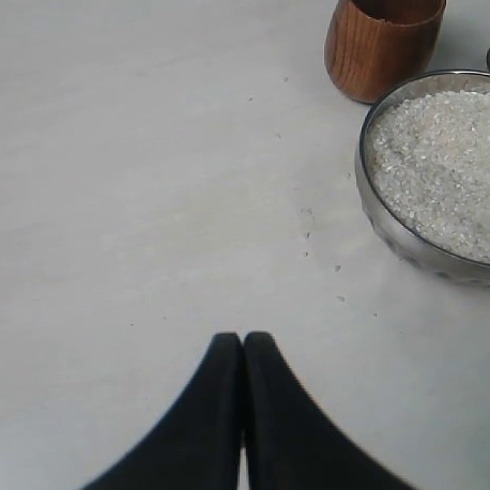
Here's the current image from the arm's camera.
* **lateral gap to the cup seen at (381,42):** Right 9.4 cm
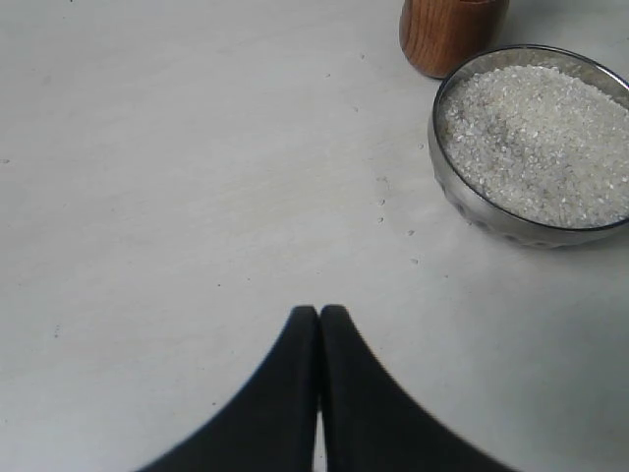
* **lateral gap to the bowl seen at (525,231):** Right 11.8 cm
